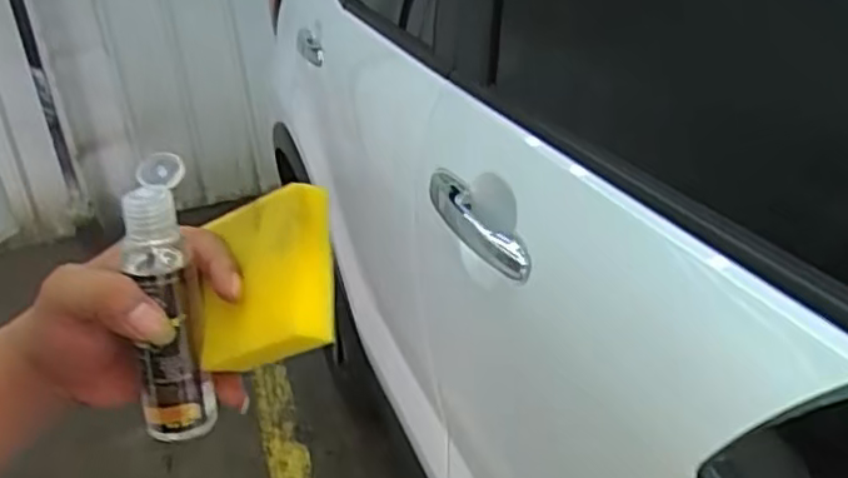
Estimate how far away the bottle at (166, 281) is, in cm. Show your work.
Endpoints: (145, 157), (185, 441)
Real span ≈ 14.3 cm
Span in pixels = √((185 − 145)² + (441 − 157)²) = 287 px
Focal length ≈ 810 px
Depth = focal length × real span / span in pixels = 810 × 14.3 / 287 = 40.4 cm
